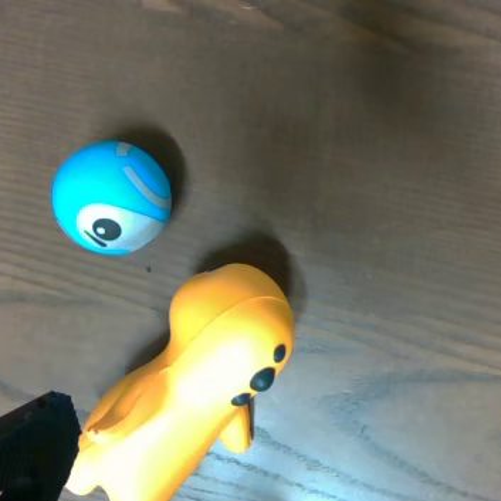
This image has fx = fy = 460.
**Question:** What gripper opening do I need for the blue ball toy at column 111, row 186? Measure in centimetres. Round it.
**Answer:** 5 centimetres

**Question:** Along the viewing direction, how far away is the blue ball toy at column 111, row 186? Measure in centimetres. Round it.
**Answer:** 22 centimetres

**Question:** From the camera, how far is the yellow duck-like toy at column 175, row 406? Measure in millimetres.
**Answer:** 209 millimetres

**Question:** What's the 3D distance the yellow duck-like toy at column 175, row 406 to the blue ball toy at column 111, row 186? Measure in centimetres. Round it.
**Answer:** 11 centimetres

